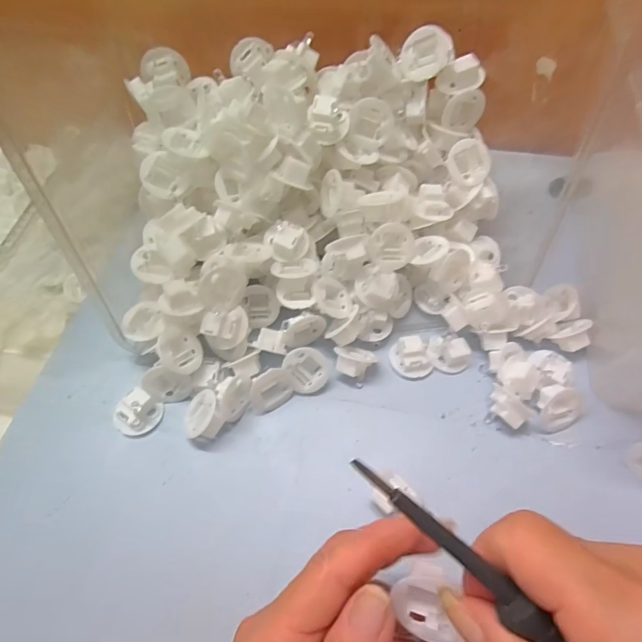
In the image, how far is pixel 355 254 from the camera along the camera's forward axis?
0.302m

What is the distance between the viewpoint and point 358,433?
0.298 metres

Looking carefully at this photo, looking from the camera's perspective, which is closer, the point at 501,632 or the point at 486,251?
the point at 501,632

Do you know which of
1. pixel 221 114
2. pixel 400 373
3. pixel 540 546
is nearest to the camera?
pixel 540 546

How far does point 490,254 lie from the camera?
340 millimetres

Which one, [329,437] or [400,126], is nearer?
[329,437]

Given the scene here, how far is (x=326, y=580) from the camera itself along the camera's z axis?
0.173 m

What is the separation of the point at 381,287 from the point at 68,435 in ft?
0.782

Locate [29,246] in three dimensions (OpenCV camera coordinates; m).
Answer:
(-0.197, -0.050, 0.295)

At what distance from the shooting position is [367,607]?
6.52 inches

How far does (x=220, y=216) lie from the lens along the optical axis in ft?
1.016

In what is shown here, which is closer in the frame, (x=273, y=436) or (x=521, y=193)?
(x=273, y=436)

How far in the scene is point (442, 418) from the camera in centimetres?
30.4

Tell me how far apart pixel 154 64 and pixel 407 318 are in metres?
0.257

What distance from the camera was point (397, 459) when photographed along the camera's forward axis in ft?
0.945

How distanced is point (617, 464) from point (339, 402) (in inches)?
7.30

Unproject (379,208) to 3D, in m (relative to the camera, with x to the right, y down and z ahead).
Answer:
(0.042, -0.081, 0.312)

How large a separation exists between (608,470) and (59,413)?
1.217 ft

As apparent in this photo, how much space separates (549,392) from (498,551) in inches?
6.95

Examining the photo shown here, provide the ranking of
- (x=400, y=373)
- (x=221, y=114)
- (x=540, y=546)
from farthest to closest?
(x=400, y=373)
(x=221, y=114)
(x=540, y=546)

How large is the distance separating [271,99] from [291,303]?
5.50 inches

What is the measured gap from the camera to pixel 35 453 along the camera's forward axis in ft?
0.941

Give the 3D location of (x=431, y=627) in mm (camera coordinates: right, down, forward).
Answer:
(44, 122, 173)
